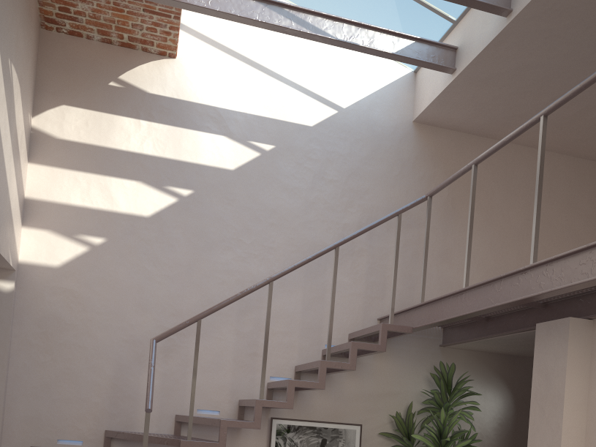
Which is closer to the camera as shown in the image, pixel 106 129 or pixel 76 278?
pixel 76 278

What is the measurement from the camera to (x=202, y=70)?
6.74 metres

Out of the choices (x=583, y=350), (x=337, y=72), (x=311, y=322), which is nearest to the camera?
(x=583, y=350)

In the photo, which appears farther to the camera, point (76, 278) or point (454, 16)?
point (454, 16)

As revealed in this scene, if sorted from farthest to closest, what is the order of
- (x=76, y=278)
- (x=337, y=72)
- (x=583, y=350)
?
(x=337, y=72), (x=76, y=278), (x=583, y=350)

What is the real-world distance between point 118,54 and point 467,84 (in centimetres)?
312

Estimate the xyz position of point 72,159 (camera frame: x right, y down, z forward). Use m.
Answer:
(-1.97, -0.52, 6.23)

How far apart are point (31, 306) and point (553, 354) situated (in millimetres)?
4287

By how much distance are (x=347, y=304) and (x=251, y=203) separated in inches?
51.9

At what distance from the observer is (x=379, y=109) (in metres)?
7.09

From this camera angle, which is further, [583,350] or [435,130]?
[435,130]

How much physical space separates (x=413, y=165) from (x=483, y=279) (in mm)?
1358

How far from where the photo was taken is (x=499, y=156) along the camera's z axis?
24.0ft

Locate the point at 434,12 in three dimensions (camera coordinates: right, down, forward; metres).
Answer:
(1.21, -1.78, 6.43)

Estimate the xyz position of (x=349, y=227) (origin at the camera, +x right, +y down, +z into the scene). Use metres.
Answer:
(0.50, 0.04, 6.70)

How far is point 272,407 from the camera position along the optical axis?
18.8ft

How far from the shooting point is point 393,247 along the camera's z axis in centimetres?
676

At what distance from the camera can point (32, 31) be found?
20.0 feet

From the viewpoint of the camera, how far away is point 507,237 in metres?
7.10

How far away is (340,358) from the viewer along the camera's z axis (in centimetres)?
634

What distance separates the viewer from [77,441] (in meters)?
5.62

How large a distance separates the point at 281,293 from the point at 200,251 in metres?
0.84

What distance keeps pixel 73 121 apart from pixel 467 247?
11.9ft
